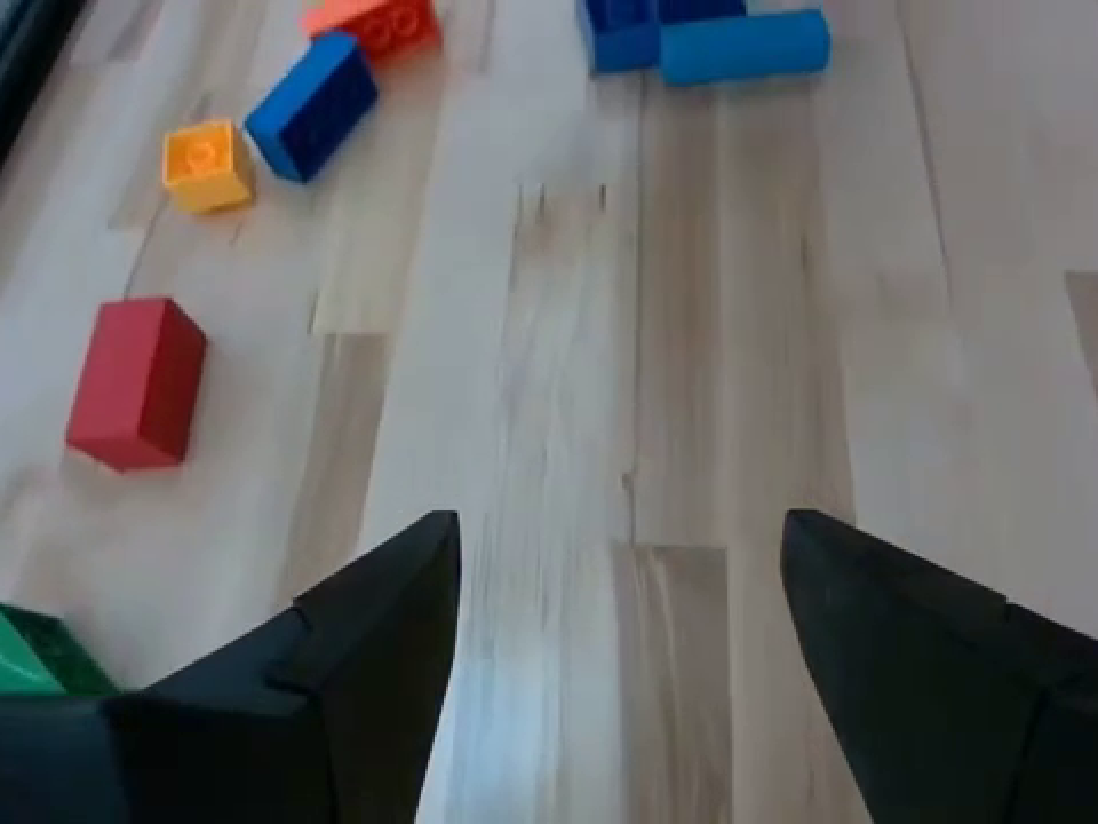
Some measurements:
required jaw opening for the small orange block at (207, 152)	3.8 centimeters
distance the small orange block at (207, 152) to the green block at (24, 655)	22.3 centimeters
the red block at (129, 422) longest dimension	6.8 centimeters
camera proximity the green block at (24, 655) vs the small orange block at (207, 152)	the green block
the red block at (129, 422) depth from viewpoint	26.6 centimeters
